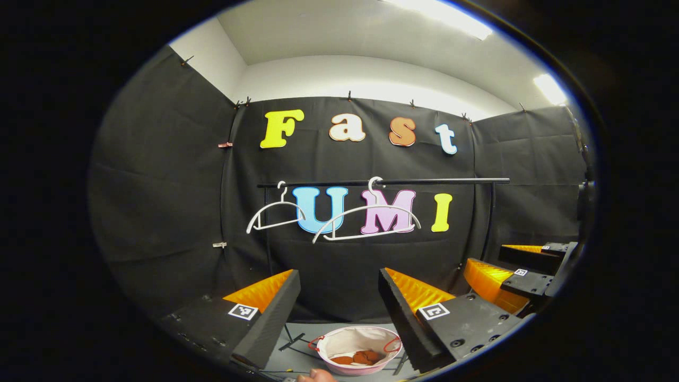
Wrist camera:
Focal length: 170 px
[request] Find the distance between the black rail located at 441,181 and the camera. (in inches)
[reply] Approx. 16.9 inches
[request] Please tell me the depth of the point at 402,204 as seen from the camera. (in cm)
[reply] Approx. 104.1 centimeters
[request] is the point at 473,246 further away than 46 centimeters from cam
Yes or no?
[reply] Yes
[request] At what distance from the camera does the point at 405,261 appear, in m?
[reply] Approx. 1.020 meters
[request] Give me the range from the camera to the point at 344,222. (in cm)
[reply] Approx. 101.7 centimeters
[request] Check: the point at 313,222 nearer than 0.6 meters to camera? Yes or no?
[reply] No
